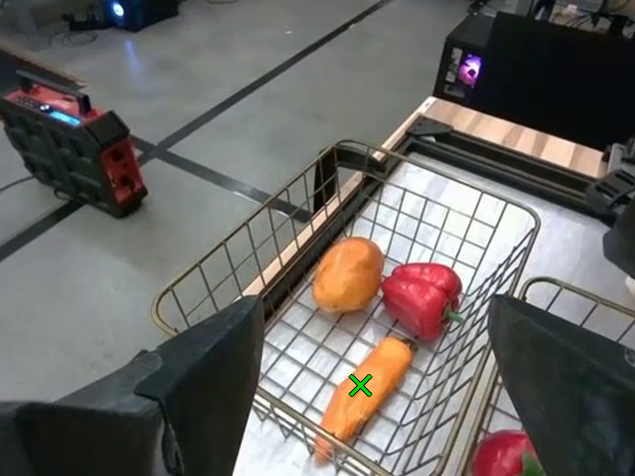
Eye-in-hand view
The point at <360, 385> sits 35.7 centimeters from the camera.
